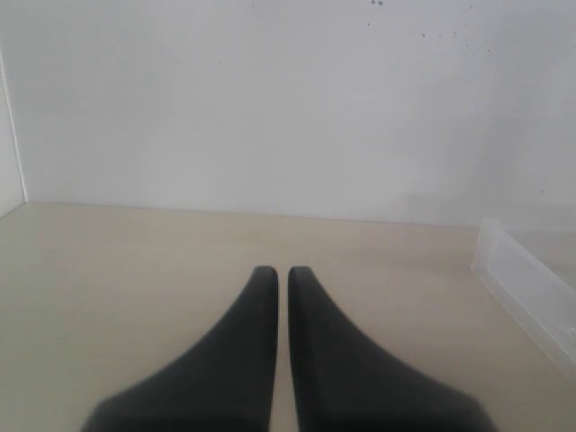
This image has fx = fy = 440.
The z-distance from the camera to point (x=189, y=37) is 56.6 cm.
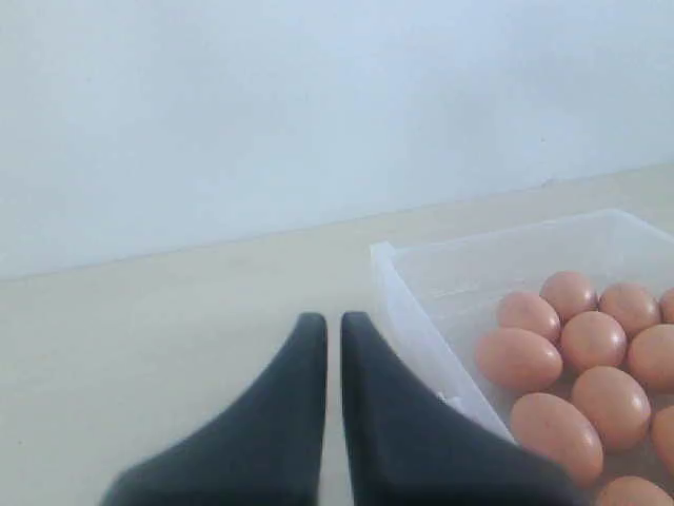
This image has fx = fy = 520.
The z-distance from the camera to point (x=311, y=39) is 53.9 cm.
